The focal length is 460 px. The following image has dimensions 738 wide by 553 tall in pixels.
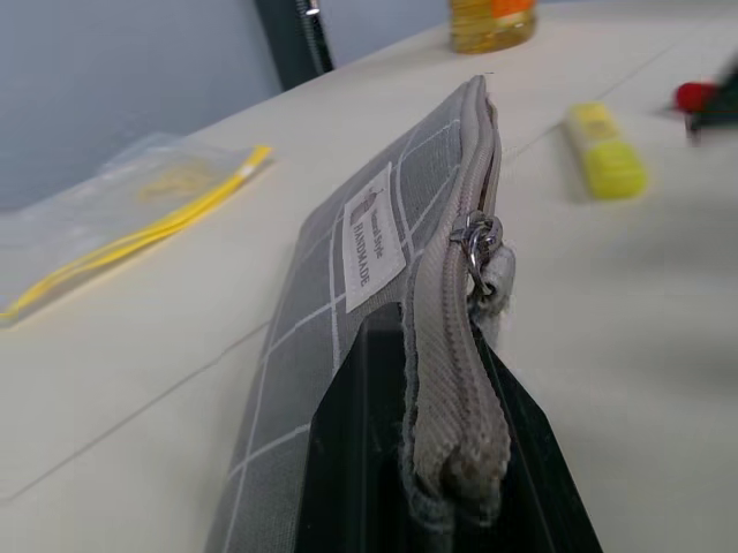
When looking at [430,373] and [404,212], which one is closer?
[430,373]

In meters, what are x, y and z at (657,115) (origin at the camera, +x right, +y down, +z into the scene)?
(0.193, -0.110, 0.301)

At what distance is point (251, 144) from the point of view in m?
0.453

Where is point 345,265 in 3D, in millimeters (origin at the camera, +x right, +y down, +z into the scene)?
(-8, -5, 150)

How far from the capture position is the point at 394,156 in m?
0.171

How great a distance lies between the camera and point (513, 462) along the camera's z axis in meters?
0.059

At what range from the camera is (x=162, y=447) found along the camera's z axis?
0.181 meters

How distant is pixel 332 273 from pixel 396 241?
3.2 cm

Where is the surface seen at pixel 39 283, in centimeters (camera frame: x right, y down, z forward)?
(-22.6, 0.2, 31.1)

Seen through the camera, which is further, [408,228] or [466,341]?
[408,228]

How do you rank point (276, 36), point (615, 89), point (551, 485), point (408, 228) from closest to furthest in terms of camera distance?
point (551, 485) → point (408, 228) → point (615, 89) → point (276, 36)

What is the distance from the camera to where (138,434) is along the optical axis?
189mm

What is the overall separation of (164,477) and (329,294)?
0.096 metres

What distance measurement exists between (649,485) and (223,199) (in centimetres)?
33.5

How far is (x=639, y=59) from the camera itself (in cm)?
39.5

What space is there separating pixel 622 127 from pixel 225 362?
28.7 cm

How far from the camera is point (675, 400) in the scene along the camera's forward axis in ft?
0.461

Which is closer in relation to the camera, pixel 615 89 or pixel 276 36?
pixel 615 89

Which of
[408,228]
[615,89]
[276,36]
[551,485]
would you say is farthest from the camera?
[276,36]

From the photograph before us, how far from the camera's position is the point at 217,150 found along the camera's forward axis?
447mm

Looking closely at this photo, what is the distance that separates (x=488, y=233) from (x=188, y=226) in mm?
302

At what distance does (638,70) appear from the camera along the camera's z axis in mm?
376

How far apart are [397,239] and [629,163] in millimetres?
175
